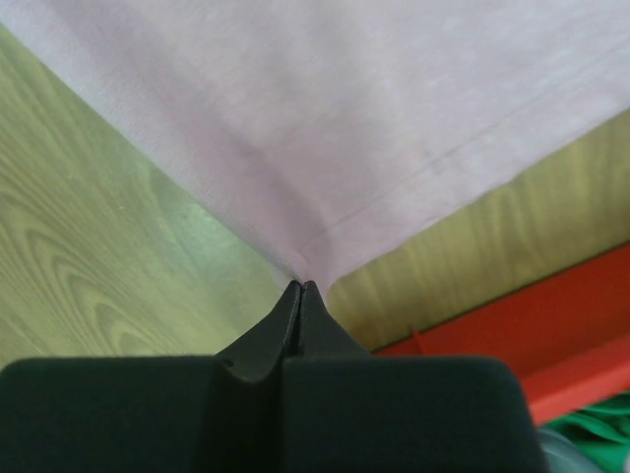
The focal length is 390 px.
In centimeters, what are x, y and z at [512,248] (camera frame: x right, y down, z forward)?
(10.6, 0.6, 21.0)

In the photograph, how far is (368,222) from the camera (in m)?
0.19

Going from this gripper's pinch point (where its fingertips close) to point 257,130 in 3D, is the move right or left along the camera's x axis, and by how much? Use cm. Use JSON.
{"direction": "left", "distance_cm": 2.0}

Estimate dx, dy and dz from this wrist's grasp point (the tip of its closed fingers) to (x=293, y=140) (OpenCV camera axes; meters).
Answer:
(-0.004, -0.062, 0.020)

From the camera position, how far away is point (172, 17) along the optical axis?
0.466ft

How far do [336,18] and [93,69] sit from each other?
95 millimetres

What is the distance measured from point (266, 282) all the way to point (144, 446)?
17.2 cm

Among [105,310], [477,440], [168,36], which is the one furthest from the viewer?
[105,310]

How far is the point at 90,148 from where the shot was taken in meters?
0.16

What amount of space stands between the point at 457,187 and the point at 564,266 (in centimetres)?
9.1

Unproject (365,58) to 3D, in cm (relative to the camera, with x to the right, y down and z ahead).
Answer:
(2.0, -7.3, 15.7)

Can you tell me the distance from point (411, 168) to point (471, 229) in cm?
4.9

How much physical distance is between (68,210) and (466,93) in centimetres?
18.4

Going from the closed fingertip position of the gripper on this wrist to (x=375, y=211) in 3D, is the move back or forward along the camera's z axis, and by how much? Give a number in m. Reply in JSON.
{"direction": "forward", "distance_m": 0.040}

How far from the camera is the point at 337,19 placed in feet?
0.49

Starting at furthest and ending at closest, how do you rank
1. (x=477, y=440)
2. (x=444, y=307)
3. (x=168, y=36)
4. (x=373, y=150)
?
1. (x=444, y=307)
2. (x=373, y=150)
3. (x=168, y=36)
4. (x=477, y=440)

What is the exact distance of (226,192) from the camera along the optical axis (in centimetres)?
17.6

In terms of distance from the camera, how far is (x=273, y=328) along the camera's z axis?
9.7 centimetres

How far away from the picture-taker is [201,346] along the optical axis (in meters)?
0.21

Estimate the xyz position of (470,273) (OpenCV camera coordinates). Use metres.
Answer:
(0.085, 0.019, 0.214)

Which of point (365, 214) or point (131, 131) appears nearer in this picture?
point (131, 131)

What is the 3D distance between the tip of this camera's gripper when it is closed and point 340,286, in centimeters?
6.1

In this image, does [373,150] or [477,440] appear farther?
[373,150]

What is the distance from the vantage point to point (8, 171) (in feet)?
0.53

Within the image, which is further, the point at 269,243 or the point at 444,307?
the point at 444,307

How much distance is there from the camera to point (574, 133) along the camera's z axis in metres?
0.18

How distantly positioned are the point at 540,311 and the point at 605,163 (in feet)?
0.27
